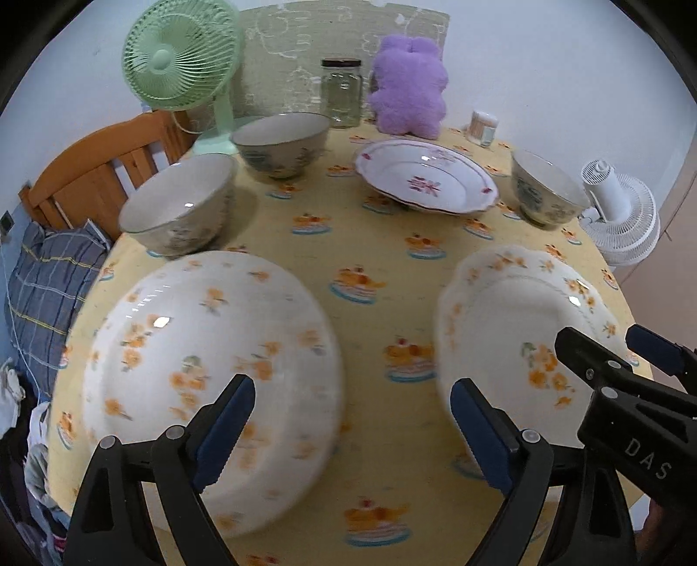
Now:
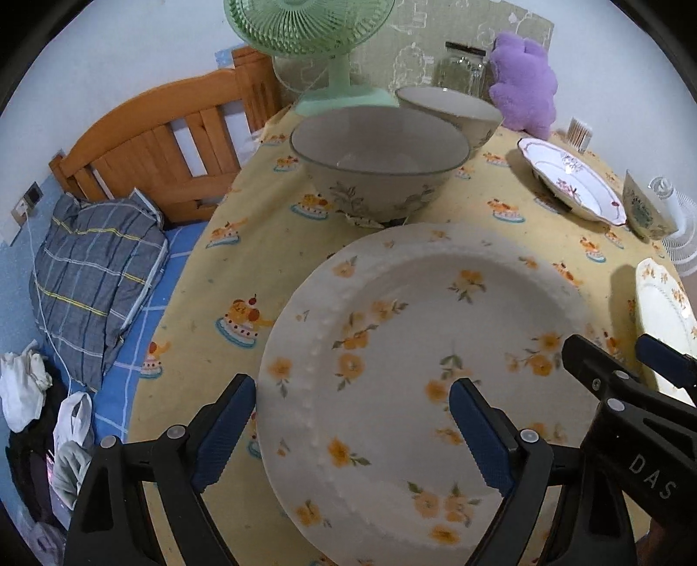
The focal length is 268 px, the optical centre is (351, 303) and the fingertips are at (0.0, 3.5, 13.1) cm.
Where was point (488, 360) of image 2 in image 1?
[224, 362]
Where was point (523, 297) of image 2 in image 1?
[253, 308]
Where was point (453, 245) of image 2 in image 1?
[205, 270]
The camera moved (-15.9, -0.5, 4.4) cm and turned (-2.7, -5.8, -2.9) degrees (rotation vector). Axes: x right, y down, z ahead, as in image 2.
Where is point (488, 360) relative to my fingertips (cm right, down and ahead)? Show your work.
Match in image 1: (224, 362)
Lens distortion: too large to triangulate
Estimated depth ≈ 14.1 cm
Right of the camera ≈ 8.1 cm
Down from the camera ≈ 3.4 cm
Offset = (right, down, depth) - fingertips = (8.1, 3.4, 14.1) - (0.0, 3.5, 13.1) = (8.1, -0.1, 1.0) cm
Between the fingers? no
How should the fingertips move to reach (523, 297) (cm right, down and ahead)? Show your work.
Match in image 1: (253, 308)
Lens distortion: too large to triangulate
Estimated depth ≈ 14.4 cm
Right of the camera ≈ 10.9 cm
Down from the camera ≈ -0.4 cm
Offset = (right, down, depth) - fingertips = (10.9, -0.4, 14.4) - (0.0, 3.5, 13.1) = (10.9, -3.9, 1.3) cm
Between the fingers? no
